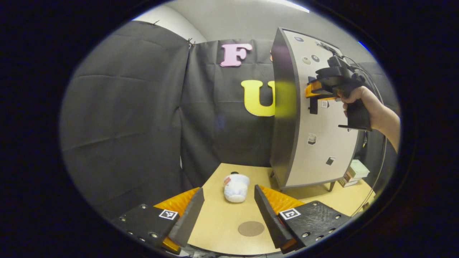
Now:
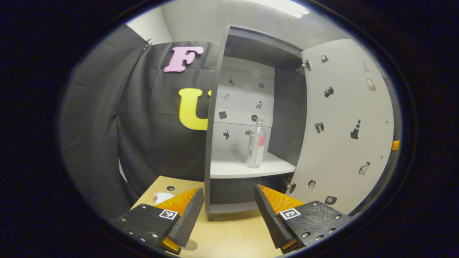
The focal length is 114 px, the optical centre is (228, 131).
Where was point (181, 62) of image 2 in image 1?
[235, 57]
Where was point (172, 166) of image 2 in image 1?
[236, 150]
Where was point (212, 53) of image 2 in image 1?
[260, 49]
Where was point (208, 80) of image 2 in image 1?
[265, 73]
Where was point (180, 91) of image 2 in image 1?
[242, 83]
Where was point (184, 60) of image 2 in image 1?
[237, 56]
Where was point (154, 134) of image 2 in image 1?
[220, 121]
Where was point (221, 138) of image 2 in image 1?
hidden
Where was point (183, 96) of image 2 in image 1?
[246, 87]
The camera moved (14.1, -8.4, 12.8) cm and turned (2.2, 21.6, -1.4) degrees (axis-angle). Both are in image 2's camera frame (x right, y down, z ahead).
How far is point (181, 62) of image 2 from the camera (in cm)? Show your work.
Same point in image 1: (235, 57)
Lens distortion: too large to triangulate
Depth by eye ≈ 70.8 cm
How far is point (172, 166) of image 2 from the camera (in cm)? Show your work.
Same point in image 1: (236, 150)
Lens distortion: too large to triangulate
Depth by eye ≈ 75.6 cm
